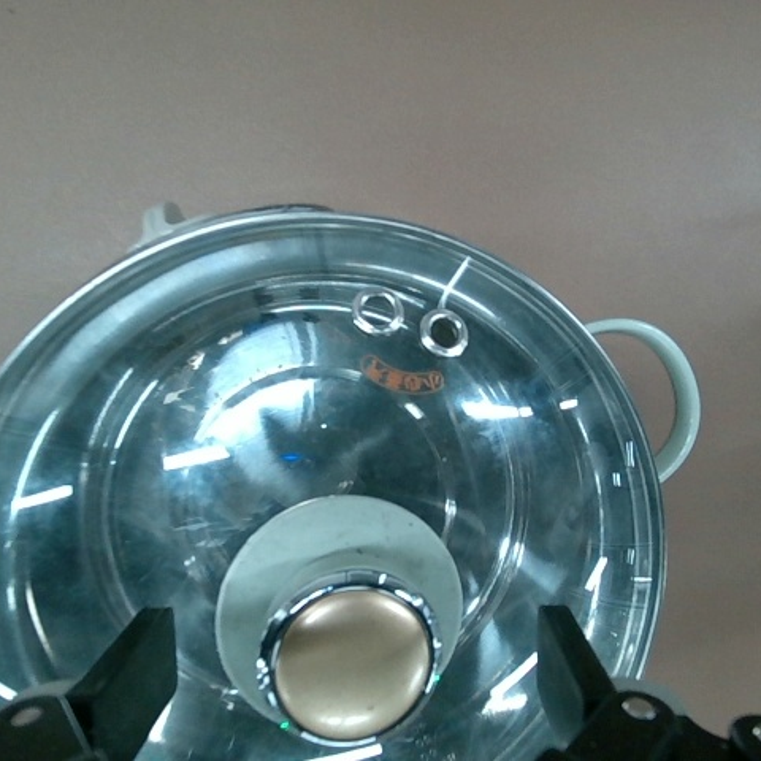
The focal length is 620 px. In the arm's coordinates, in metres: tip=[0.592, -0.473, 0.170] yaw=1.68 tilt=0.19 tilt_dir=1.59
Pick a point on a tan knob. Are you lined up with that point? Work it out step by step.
Tan knob: at (354, 658)
Going straight down, the gripper lands at: (357, 619)
Gap right in the picture ≈ -0.002 m
Gap up in the picture ≈ -0.006 m
Picture right, in the arm's axes = (cos(yaw), sin(yaw)) = (cos(1.68), sin(1.68)) = (-0.109, 0.994)
Picture up, in the arm's axes = (-sin(yaw), cos(yaw)) = (-0.994, -0.109)
Move = gap right * picture right + gap up * picture up = -0.002 * (-0.109, 0.994) + (-0.006) * (-0.994, -0.109) = (0.006, -0.001) m
Target = tip + move = (0.592, -0.473) + (0.006, -0.001) = (0.598, -0.474) m
Distance to move = sqrt(0.006^2 + (-0.001)^2) = 0.006 m
Lined up (within 0.02 m)? 0.006 < 0.02, so yes
